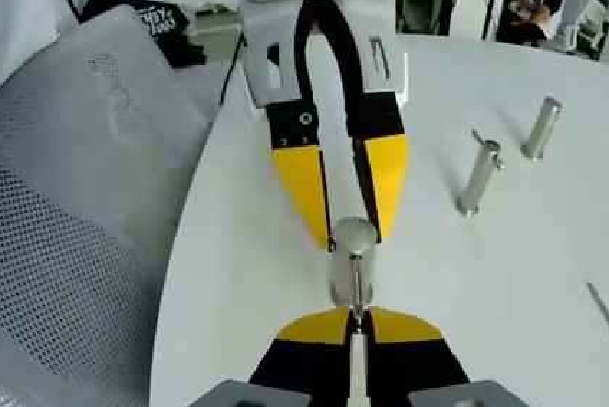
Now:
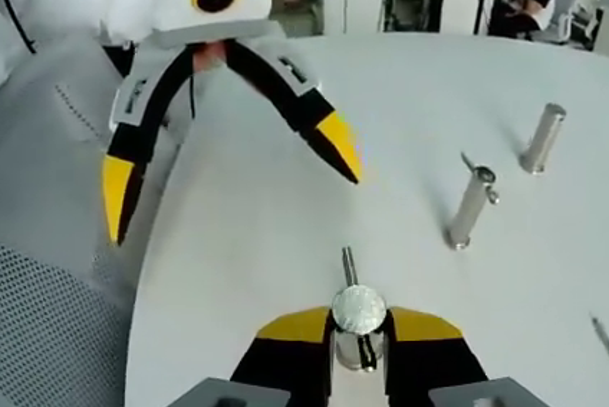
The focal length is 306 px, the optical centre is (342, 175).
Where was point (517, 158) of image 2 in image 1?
[519, 147]
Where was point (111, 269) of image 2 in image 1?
[143, 231]
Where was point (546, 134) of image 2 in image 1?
[545, 124]
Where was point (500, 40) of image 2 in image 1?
[508, 46]
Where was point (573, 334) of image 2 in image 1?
[571, 295]
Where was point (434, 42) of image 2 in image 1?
[445, 44]
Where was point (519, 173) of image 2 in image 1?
[520, 157]
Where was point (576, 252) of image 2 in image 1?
[572, 227]
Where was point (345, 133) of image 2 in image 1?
moved
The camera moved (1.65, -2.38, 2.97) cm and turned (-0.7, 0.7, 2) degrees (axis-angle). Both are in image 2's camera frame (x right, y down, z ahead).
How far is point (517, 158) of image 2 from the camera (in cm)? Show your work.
Same point in image 1: (519, 147)
Lens distortion: too large to triangulate
Depth ≈ 25.3 cm
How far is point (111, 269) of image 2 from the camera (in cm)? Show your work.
Same point in image 1: (143, 231)
Lens distortion: too large to triangulate
Depth ≈ 18.4 cm
